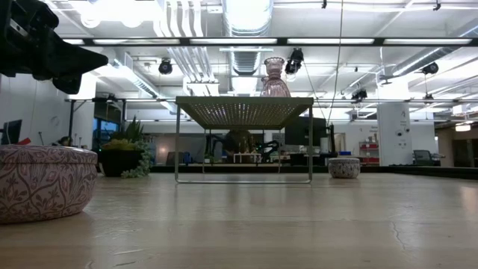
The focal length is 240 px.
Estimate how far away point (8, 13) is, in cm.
27.8
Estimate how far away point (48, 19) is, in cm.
38.0
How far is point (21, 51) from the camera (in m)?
0.317
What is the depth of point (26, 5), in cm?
34.7
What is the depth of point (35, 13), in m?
0.353
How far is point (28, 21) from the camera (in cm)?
34.7
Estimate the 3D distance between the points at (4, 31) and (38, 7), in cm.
10.4
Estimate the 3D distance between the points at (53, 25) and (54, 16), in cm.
1.5
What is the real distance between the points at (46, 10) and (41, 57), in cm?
9.7
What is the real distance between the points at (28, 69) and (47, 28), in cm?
6.5
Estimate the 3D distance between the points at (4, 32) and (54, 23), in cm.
14.1
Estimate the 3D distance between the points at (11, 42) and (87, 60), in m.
0.083
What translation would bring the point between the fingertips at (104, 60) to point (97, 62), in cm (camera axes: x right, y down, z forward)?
-0.6, 0.5, -0.9
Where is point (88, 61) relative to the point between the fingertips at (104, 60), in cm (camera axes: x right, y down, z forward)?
-1.7, 0.6, -1.5
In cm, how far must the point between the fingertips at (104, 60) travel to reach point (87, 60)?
2.4
